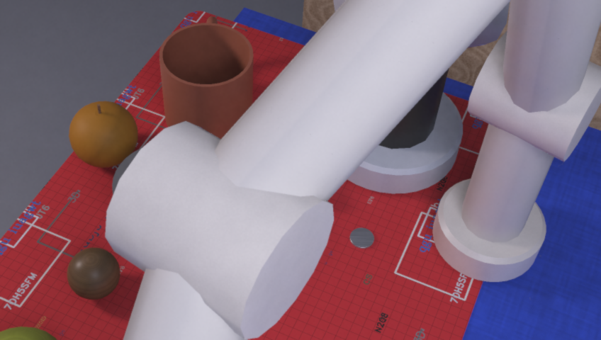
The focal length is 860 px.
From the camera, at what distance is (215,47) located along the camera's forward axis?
2.774 feet

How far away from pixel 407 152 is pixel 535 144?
0.186 metres

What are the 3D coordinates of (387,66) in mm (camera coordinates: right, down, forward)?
(37, -44, 369)

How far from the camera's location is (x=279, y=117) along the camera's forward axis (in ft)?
1.230

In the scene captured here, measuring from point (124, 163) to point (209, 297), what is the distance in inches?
15.82

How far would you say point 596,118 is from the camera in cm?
113.3

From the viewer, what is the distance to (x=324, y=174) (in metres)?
0.378

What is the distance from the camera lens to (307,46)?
388mm

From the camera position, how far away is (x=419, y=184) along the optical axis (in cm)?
80.0

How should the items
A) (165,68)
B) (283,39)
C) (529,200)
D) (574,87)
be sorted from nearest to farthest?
1. (574,87)
2. (529,200)
3. (165,68)
4. (283,39)

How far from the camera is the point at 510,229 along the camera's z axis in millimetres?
722

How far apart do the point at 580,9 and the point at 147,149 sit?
0.850 feet

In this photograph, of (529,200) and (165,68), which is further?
(165,68)

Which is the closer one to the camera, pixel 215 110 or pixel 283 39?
pixel 215 110

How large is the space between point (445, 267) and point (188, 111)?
0.273 metres

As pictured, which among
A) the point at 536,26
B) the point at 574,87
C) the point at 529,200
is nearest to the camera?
the point at 536,26

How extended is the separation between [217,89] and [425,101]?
0.186 m

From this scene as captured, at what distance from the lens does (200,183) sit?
1.227 ft

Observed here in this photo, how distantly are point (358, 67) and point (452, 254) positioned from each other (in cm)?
40.8

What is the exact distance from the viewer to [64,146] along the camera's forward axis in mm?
1800

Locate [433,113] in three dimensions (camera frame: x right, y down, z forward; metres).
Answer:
(0.121, -0.051, 0.784)

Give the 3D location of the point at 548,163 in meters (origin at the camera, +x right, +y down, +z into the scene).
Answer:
(0.192, -0.005, 0.667)
